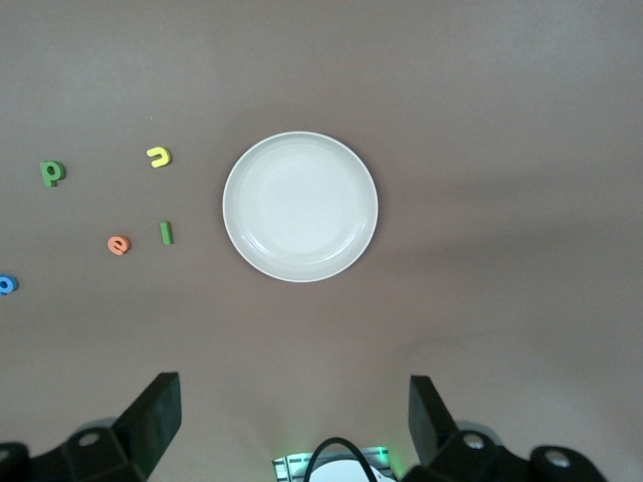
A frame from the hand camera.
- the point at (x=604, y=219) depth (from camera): 20.9 inches
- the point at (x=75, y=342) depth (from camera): 23.0 inches
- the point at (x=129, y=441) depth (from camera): 4.4 inches
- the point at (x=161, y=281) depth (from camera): 21.8 inches
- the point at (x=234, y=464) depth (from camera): 26.1 inches
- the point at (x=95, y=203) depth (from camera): 20.3 inches
